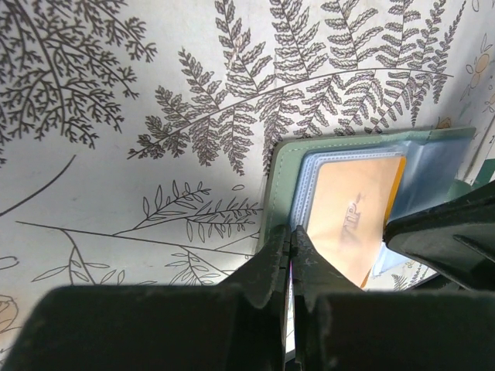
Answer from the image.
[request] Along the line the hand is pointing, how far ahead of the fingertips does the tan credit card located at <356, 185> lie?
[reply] 2.2cm
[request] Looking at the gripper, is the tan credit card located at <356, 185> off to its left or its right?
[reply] Right
